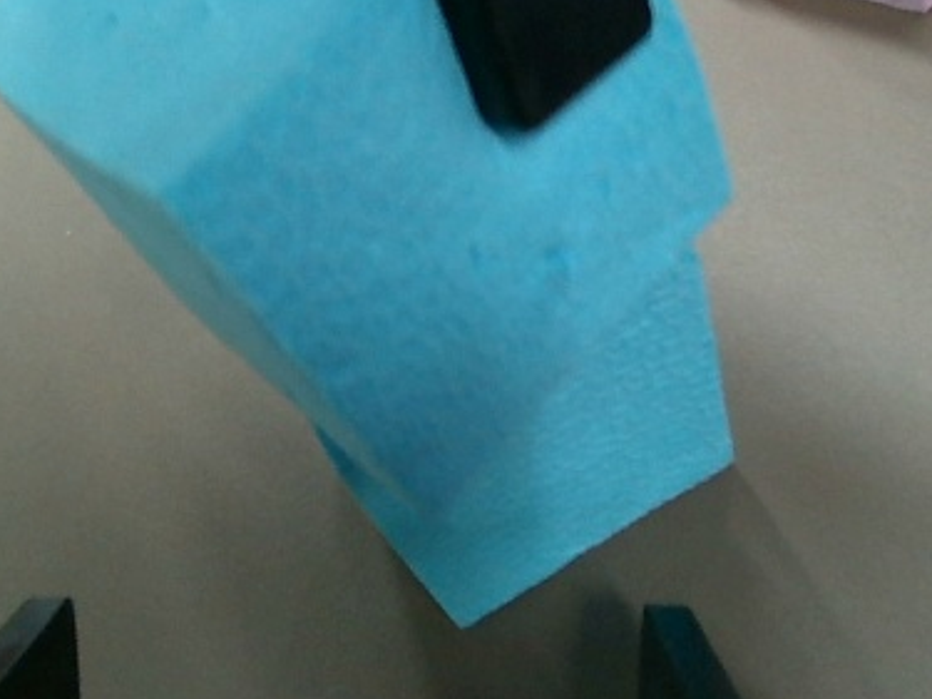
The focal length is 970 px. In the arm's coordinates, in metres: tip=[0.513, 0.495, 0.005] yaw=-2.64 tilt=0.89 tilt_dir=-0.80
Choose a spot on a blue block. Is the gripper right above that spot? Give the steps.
Blue block: pixel (229, 48)
Spot straight below the gripper: (400, 659)
Error right in the picture ≈ 0.023 m (measured parallel to the ground, though from here the point appears left of the landing spot)
Error up in the picture ≈ 0.018 m
Picture right, in the arm's axes = (cos(yaw), sin(yaw)) = (cos(-2.64), sin(-2.64)) = (-0.877, -0.481)
Picture up, in the arm's axes = (-sin(yaw), cos(yaw)) = (0.481, -0.877)
Move = error right × picture right + error up × picture up = 0.023 × (-0.877, -0.481) + 0.018 × (0.481, -0.877) = (-0.012, -0.027) m
Target = tip + move = (0.513, 0.495) + (-0.012, -0.027) = (0.501, 0.468) m
Distance to move = √((-0.012)² + (-0.027)²) = 0.030 m
Lined up (within 0.02 m)? 0.030 ≥ 0.02, so no
